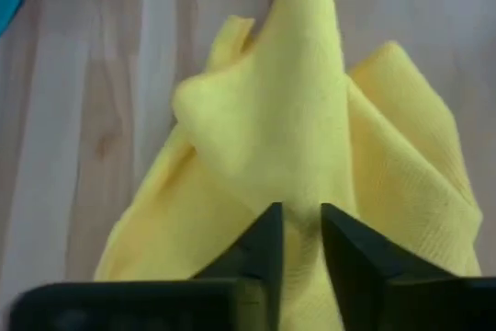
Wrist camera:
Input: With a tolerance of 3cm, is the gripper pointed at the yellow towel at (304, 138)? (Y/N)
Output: Y.
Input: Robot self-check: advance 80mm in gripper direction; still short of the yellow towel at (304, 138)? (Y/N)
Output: N.
